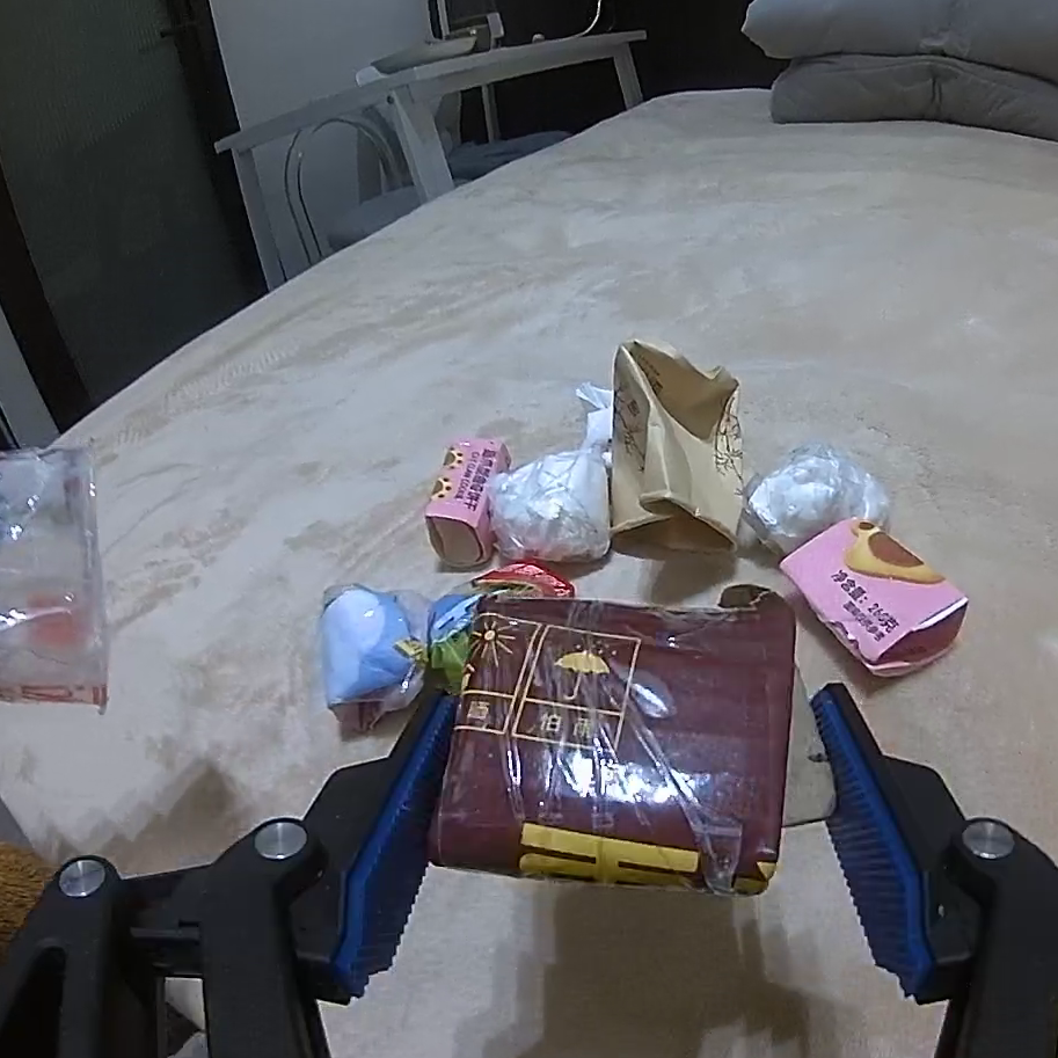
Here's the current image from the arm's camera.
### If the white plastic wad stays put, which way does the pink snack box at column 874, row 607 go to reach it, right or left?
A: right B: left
B

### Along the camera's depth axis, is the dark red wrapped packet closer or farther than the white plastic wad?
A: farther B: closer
B

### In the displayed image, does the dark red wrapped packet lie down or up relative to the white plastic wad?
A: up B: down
B

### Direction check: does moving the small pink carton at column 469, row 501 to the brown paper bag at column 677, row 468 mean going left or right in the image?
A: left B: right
B

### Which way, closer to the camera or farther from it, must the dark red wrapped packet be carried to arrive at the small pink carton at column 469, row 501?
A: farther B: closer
A

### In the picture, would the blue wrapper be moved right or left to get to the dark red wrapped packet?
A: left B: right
B

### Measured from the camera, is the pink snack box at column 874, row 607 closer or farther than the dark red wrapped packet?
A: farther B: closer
A

